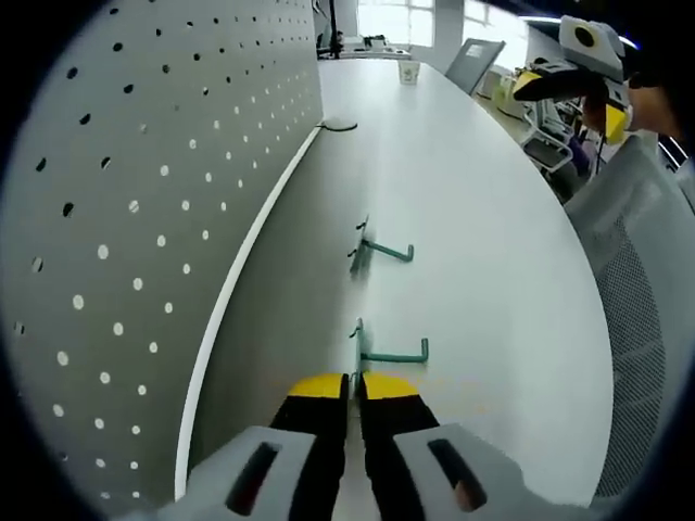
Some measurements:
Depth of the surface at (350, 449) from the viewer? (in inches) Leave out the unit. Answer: 3.8
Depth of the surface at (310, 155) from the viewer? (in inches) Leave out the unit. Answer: 10.2
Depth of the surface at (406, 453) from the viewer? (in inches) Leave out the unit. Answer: 1.8
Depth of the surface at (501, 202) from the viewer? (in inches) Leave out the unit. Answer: 8.0
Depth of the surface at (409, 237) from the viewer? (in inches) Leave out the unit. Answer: 7.0
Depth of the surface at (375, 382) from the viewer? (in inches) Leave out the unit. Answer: 3.6
